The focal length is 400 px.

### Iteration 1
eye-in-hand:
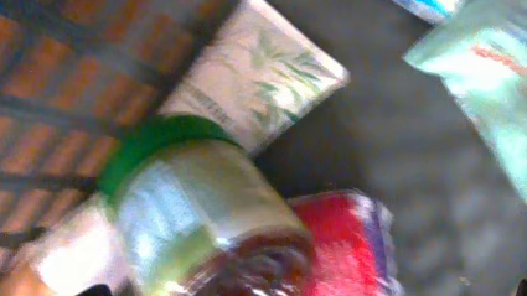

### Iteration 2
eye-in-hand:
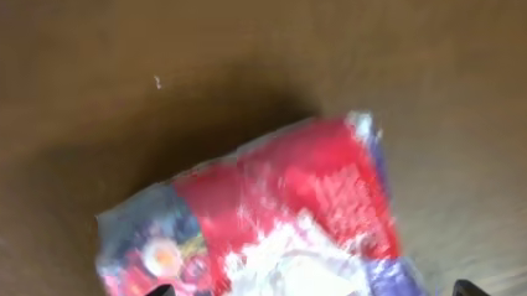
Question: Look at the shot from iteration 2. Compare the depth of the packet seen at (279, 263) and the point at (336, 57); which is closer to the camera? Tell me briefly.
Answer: The packet seen at (279, 263), it seems.

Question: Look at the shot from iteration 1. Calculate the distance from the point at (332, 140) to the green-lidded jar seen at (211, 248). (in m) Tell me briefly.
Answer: Around 0.125 m, point to point.

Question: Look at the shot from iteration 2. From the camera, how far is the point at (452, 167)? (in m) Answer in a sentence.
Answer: I'd say 0.240 m.

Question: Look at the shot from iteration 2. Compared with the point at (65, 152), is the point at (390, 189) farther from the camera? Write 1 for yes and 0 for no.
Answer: 1

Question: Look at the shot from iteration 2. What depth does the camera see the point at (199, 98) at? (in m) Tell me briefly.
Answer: Depth: 0.211 m.

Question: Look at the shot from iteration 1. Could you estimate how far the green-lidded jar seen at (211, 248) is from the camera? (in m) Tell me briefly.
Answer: 0.135 m from the camera.

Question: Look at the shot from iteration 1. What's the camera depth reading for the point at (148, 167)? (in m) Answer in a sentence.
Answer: It's 0.165 m away.

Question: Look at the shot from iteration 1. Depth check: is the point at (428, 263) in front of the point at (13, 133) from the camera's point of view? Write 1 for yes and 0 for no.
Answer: 0

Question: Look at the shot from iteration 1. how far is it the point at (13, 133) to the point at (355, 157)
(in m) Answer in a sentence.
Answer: That's roughly 0.166 m.

